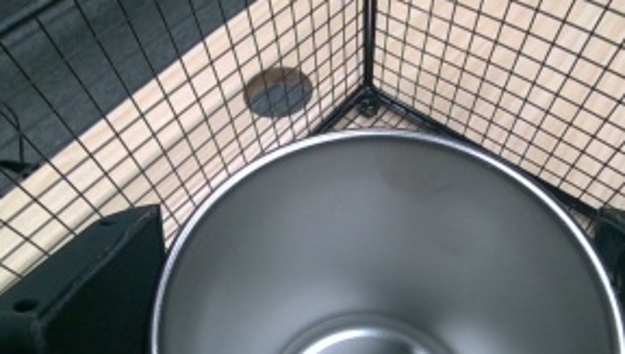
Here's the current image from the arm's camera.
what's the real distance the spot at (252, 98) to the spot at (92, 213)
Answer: approx. 130 mm
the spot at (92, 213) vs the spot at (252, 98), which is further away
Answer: the spot at (252, 98)
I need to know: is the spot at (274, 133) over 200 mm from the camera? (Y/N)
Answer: Y
